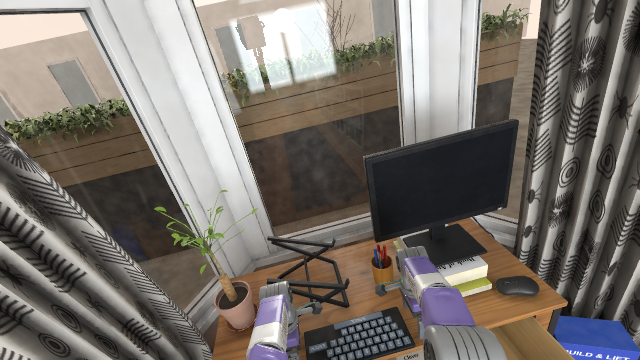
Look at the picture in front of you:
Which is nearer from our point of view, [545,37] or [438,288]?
[438,288]

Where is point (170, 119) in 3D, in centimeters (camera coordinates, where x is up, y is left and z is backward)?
(20.7, 51.3, -94.4)

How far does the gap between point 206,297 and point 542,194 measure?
51.91 inches

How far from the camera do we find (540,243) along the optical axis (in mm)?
1007

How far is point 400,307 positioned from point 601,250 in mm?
692

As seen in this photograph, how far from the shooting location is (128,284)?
796mm

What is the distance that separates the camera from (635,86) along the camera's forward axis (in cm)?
65.2

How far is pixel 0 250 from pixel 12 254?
0.068ft

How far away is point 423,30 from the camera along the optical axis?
1.017m

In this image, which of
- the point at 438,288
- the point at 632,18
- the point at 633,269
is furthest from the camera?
the point at 633,269

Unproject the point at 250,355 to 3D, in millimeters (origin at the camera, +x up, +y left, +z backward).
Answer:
(-288, 114, -452)

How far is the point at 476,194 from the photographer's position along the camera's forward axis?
2.854ft

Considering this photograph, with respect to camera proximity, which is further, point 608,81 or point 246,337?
point 246,337

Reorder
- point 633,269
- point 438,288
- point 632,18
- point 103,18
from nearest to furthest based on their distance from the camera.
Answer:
point 438,288
point 632,18
point 103,18
point 633,269

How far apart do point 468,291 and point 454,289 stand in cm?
45.1

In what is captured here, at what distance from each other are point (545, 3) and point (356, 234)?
41.53 inches

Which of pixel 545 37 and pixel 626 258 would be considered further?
pixel 626 258

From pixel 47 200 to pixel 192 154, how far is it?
0.448m

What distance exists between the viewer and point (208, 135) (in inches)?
41.53

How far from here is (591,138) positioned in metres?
0.762

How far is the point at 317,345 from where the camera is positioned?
0.785 m

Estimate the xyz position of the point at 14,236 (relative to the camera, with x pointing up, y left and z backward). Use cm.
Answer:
(-12.1, 65.5, -59.1)

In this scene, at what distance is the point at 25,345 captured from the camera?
573 millimetres
